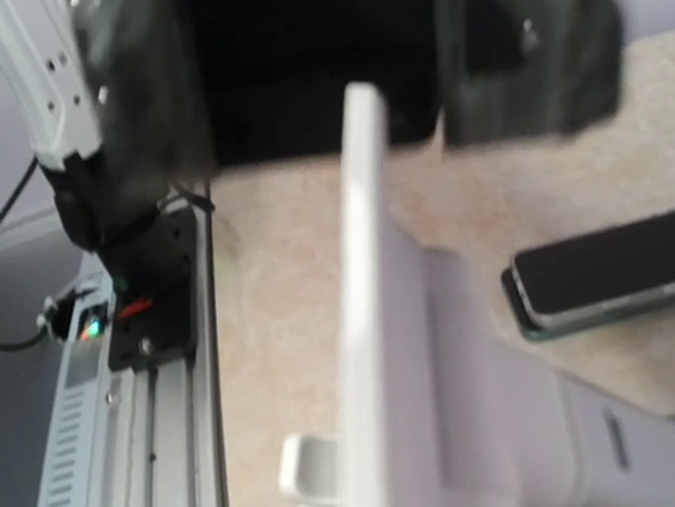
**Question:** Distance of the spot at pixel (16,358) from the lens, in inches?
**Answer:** 21.4 inches.

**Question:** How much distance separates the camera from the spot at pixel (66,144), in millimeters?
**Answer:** 434 millimeters.

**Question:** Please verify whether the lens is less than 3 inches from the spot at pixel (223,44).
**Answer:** Nope.

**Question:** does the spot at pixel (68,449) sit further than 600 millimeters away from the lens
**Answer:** Nope.

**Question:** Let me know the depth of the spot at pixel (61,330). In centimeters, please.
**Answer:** 56.0 centimeters.

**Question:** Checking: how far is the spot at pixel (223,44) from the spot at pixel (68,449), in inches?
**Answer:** 15.6 inches.

